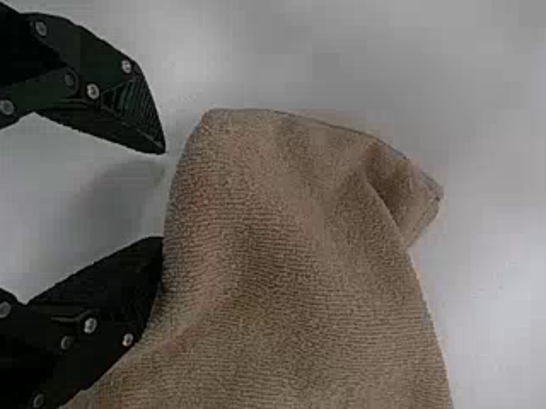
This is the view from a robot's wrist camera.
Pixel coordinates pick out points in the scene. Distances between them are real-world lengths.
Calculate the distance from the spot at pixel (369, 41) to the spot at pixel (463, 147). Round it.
10 cm
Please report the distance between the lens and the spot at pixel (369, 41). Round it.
25 cm
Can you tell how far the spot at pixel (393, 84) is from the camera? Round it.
25 cm
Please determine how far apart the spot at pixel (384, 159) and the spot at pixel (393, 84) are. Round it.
6 cm
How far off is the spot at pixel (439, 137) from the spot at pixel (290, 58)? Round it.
12 cm
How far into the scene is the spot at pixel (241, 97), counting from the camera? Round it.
23 cm
